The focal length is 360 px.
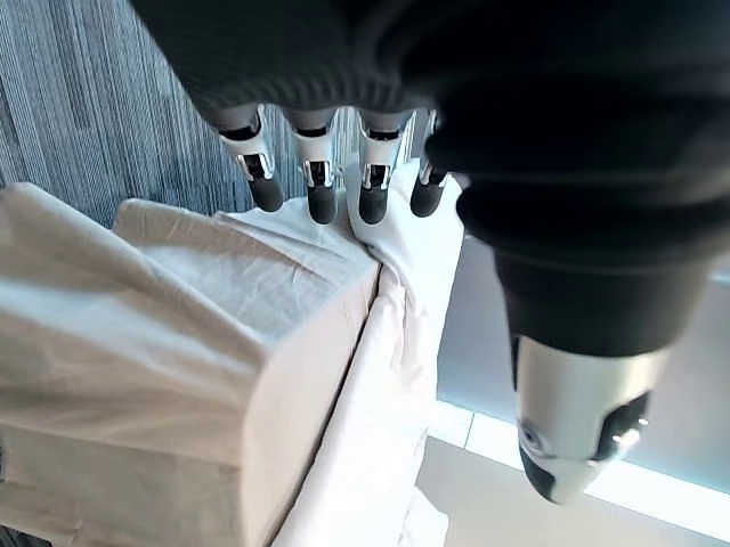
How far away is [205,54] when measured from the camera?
2.87 inches

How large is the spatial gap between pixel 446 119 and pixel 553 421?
3.01 inches

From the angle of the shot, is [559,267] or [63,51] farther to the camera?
[63,51]

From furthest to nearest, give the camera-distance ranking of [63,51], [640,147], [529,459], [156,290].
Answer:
[63,51] → [156,290] → [529,459] → [640,147]

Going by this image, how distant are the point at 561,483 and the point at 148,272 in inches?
15.40

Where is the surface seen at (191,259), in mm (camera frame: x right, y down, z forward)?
(-221, -42, 436)

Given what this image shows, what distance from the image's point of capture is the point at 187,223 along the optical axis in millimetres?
464

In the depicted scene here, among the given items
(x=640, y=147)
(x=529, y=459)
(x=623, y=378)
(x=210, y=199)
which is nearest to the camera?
(x=640, y=147)

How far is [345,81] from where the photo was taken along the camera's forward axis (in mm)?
73

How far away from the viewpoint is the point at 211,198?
990 millimetres

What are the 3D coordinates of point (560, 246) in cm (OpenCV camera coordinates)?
(3.3, -0.8, 6.3)

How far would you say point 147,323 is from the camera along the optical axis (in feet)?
1.116

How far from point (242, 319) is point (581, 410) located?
0.327 meters

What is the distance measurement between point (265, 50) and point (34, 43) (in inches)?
33.12

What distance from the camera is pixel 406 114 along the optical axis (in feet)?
0.411

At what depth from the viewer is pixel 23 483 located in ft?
1.274

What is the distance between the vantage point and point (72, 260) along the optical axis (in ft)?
1.246

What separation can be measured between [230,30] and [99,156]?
2.848 feet

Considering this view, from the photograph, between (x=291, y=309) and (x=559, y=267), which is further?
(x=291, y=309)

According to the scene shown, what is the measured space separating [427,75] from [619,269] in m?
0.047

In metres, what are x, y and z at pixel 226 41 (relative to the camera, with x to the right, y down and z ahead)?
(-0.028, -0.049, 0.069)

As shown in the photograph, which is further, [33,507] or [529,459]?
[33,507]

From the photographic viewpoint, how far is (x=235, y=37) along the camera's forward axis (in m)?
0.068
